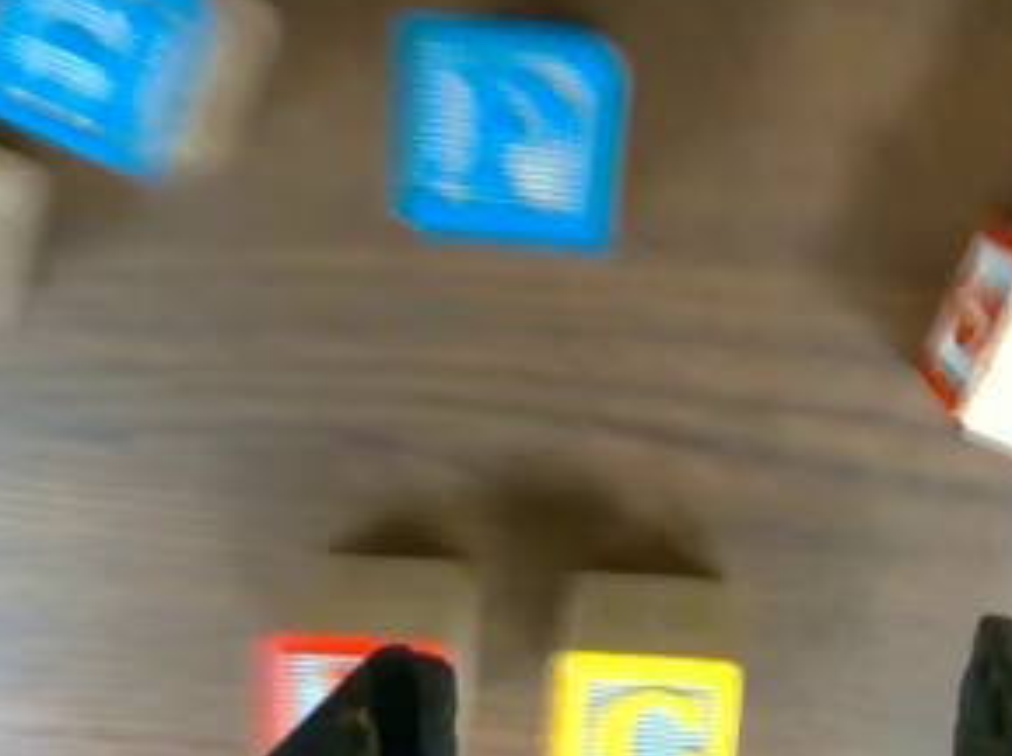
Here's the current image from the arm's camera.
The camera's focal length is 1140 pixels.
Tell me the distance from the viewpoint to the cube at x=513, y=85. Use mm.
167 millimetres
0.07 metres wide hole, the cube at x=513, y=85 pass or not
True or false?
true
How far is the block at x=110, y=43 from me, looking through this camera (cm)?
16.5 centimetres
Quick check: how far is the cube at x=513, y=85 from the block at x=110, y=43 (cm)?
5.9 centimetres
